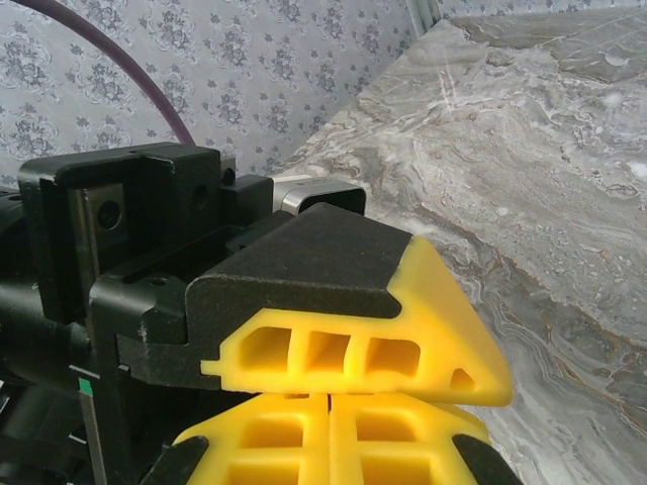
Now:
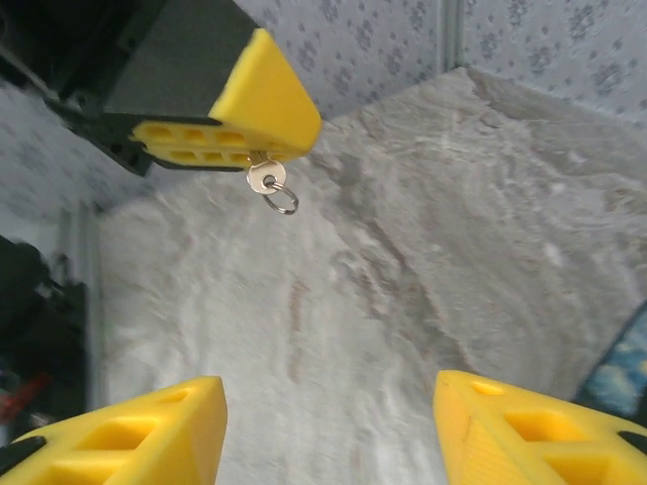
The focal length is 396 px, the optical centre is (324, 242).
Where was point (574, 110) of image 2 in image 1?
[588, 14]
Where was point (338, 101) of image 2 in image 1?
[328, 100]
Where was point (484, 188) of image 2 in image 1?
[527, 130]
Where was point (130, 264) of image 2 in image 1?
hidden
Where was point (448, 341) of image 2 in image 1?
[567, 310]
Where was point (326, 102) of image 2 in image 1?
[317, 105]
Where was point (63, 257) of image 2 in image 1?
hidden
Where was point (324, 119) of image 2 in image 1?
[320, 123]
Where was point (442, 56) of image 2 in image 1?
[416, 16]
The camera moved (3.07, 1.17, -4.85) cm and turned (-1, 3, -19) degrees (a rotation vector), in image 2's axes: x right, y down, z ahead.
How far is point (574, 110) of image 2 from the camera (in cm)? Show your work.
Match in image 1: (588, 14)
Lens distortion: small
Without the rotation = (588, 14) rotated by (1, -3, 19) degrees = (620, 106)
Parallax in x = 620 − 574 = 46 px
Pixels from centre = 620 − 324 = 296 px
Depth = (focal length × move right − pixels from centre × move ahead) ÷ parallax = (396 × 3.07 − 296 × (-4.85)) ÷ 46 = (1215.72 − (-1435.6)) ÷ 46 = 2651.32 ÷ 46 = 57.6 cm
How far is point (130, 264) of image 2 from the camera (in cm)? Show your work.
Match in image 1: hidden, so can't triangulate
Depth by eye ≈ 51.4 cm
